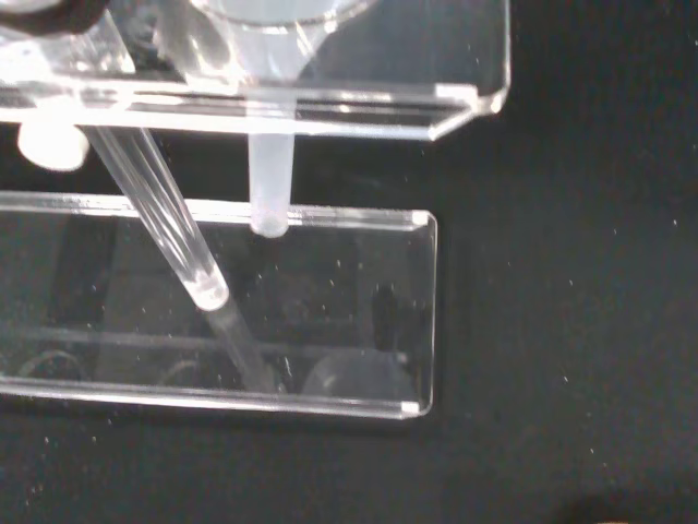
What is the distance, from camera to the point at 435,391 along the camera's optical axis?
0.28m

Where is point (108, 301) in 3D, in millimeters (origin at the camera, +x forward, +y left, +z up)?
(299, 109, -18)

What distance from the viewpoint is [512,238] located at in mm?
307

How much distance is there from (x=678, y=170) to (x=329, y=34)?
258 mm

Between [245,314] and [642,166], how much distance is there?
20.1 centimetres

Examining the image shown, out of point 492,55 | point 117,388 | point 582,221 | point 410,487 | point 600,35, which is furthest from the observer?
point 600,35

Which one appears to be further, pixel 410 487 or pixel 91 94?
pixel 410 487

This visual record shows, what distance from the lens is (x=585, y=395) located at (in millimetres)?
273

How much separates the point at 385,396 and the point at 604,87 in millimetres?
199

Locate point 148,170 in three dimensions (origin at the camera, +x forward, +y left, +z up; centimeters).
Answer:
(20.3, 6.2, 2.8)

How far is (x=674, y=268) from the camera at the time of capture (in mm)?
297

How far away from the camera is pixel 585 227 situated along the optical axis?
0.31 m

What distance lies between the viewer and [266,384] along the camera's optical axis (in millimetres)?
278

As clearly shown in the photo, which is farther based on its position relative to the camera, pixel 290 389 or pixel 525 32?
pixel 525 32

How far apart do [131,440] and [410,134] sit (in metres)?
0.21

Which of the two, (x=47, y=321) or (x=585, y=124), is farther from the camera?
(x=585, y=124)

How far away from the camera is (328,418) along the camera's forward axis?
27.2 cm

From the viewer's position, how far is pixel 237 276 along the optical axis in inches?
11.84

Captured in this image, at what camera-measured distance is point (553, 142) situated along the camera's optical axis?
1.084ft

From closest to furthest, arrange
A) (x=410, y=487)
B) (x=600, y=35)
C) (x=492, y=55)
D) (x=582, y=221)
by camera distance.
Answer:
1. (x=492, y=55)
2. (x=410, y=487)
3. (x=582, y=221)
4. (x=600, y=35)

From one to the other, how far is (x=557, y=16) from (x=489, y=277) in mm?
166

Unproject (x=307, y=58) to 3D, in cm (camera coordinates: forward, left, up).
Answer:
(11.6, 0.8, 3.5)
